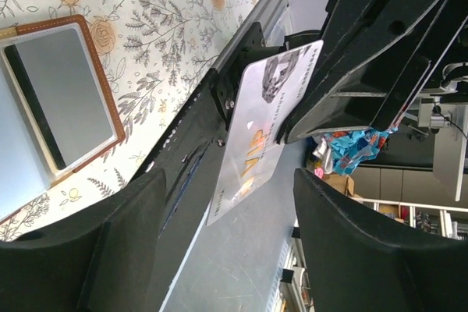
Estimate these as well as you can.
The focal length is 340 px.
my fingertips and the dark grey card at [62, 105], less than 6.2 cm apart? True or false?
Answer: False.
